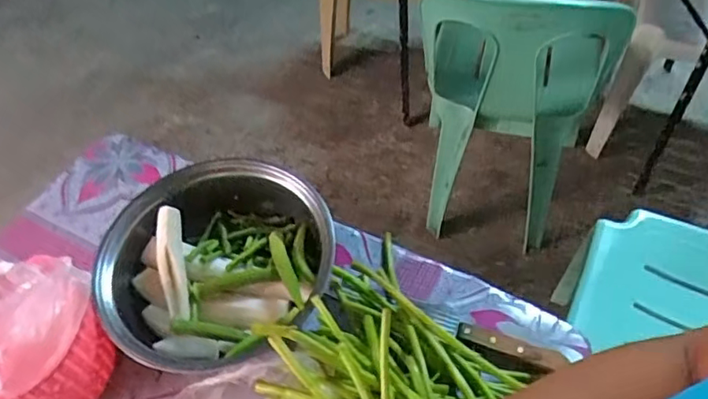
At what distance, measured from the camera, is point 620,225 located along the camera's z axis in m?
1.031

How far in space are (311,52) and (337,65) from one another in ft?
0.916

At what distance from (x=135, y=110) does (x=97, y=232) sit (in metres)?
1.191

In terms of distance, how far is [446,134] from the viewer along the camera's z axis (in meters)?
1.427

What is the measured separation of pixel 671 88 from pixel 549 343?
1.322 metres

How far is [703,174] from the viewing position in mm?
1564

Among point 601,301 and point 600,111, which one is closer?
point 601,301

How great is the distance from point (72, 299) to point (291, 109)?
1444 mm

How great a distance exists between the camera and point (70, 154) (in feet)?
6.136

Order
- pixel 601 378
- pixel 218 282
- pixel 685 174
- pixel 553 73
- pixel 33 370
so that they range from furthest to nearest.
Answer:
pixel 685 174, pixel 553 73, pixel 218 282, pixel 33 370, pixel 601 378

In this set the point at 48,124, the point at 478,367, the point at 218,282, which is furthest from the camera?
the point at 48,124

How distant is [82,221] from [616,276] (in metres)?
0.860

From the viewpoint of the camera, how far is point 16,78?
6.851 ft

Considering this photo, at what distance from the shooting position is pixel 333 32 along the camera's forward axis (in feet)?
6.792

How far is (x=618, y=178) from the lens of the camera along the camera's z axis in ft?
5.351

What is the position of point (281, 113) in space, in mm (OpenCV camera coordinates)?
(-245, -293, 1973)

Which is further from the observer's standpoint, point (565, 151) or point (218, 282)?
point (565, 151)

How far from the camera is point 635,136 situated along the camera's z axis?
65.89 inches

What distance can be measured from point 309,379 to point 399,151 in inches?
48.64

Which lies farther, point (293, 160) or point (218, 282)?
point (293, 160)

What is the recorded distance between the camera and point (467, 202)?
65.33 inches

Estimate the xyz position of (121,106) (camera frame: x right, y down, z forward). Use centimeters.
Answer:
(-76.2, -30.3, 190.1)

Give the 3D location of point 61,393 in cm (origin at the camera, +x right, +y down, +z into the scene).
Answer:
(-30.5, 20.3, 60.7)
